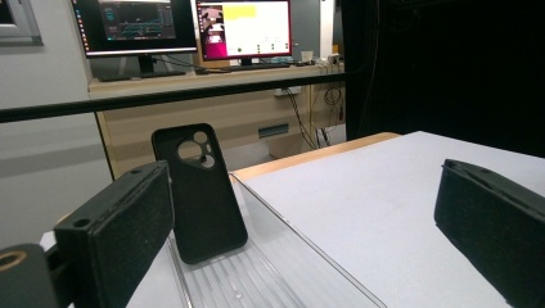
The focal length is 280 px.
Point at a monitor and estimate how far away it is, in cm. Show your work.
Position in the image: (244, 27)
Edge pixels: (199, 32), (289, 32)
Span in pixels = 289 - 199 = 90 px
Physical span ~ 58.1 cm
Depth = focal length * physical span / span in pixels = 280 * 58.1 / 90 = 180.8 cm
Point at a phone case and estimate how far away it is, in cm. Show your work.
Position in the image: (211, 234)
Edge pixels: (180, 128), (216, 255)
Span in pixels = sqrt((216 - 180)**2 + (255 - 128)**2) = 132 px
Physical span ~ 16.4 cm
Depth = focal length * physical span / span in pixels = 280 * 16.4 / 132 = 34.8 cm
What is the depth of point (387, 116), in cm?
161.4
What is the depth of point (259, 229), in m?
0.325
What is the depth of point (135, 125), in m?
1.340
